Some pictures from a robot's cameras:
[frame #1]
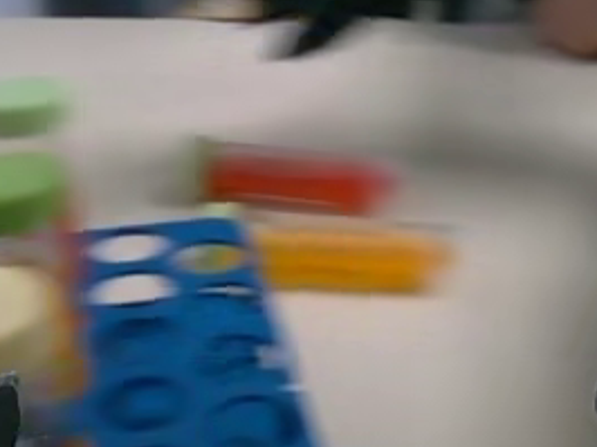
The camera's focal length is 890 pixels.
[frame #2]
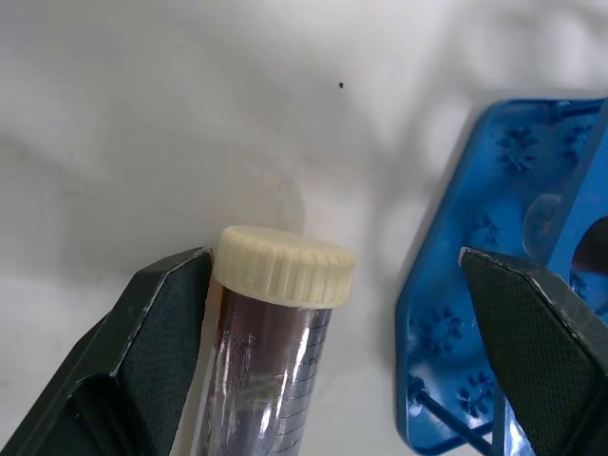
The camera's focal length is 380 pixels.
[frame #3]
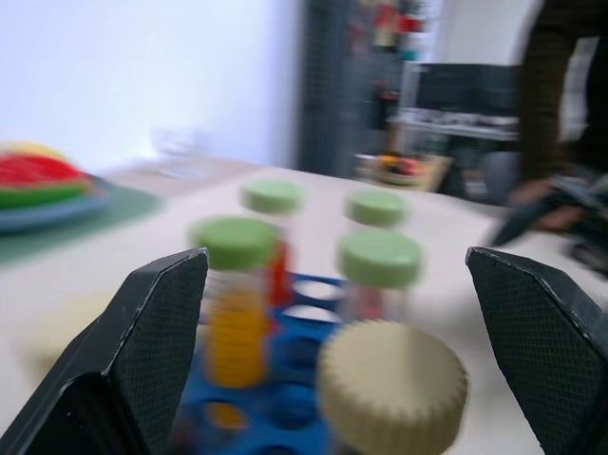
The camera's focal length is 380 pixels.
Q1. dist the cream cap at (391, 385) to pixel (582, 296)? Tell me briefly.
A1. It comes to 4.3 centimeters.

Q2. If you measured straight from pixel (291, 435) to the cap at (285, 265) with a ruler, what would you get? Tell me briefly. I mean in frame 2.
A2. My estimate is 4.9 centimeters.

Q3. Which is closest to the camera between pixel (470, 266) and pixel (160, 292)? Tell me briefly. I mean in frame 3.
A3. The nearer one is pixel (160, 292).

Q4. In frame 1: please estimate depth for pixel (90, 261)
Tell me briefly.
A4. Around 34.7 centimeters.

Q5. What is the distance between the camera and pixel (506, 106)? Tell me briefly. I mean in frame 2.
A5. Pixel (506, 106) sits about 13.1 centimeters away.

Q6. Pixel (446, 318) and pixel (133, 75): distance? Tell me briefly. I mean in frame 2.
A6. I get 12.5 centimeters.

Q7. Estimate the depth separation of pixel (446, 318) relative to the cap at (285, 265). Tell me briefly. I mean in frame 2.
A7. Close to 5.1 centimeters.

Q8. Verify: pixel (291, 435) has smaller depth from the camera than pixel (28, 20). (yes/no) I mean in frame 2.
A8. no

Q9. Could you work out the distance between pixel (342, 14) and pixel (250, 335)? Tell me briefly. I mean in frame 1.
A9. approx 22.8 centimeters

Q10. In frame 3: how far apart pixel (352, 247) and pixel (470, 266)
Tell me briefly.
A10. Straight line: 6.7 centimeters.

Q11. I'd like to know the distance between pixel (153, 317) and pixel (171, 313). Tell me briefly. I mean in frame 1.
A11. Close to 0.7 centimeters.

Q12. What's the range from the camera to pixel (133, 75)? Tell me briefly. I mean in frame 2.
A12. I'd say 8.8 centimeters.

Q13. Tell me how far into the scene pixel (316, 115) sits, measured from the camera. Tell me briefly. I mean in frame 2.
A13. The depth is 10.8 centimeters.

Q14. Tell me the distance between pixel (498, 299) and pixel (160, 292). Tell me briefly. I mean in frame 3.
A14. About 7.3 centimeters, straight-line.

